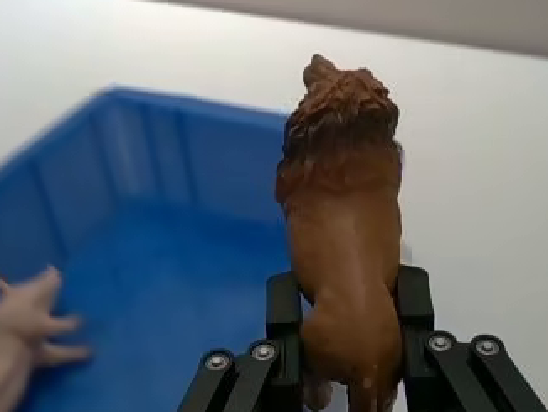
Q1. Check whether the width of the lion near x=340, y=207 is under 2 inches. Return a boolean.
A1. True

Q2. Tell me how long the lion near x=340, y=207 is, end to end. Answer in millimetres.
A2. 76 millimetres.

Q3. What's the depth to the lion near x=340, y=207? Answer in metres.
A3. 0.164 metres.

